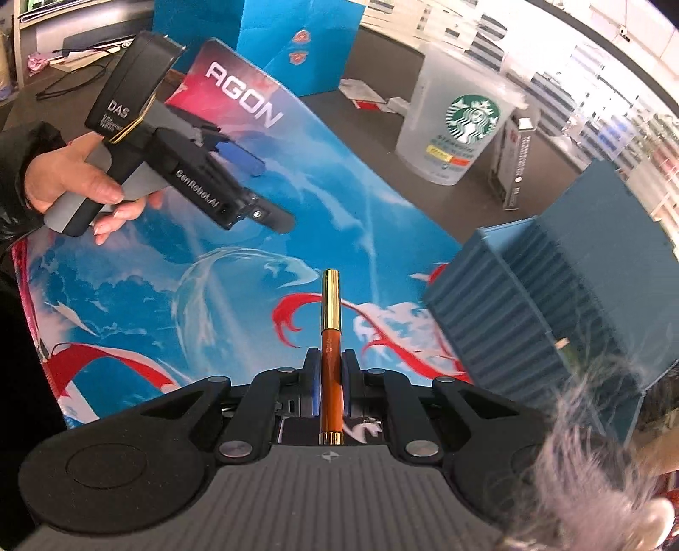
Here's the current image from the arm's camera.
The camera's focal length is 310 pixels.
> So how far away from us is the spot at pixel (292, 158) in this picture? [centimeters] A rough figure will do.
36 centimeters.
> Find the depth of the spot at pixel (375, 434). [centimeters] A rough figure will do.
20 centimeters.
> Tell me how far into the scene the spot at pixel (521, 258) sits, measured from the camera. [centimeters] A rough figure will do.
29 centimeters.
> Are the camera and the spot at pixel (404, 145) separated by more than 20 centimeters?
Yes.
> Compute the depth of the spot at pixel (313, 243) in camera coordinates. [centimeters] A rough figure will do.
29 centimeters.
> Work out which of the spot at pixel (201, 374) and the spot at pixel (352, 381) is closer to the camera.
The spot at pixel (352, 381).
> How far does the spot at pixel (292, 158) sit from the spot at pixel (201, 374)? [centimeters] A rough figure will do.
27 centimeters.
